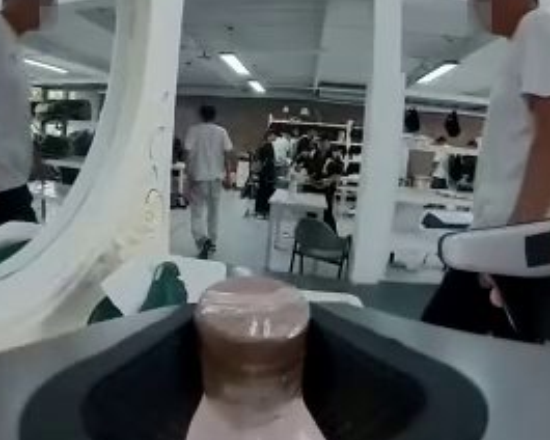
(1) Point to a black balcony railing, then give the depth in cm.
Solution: I can't tell, because I don't see any black balcony railing.
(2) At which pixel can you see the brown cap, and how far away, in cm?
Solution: <254, 343>, 9 centimeters
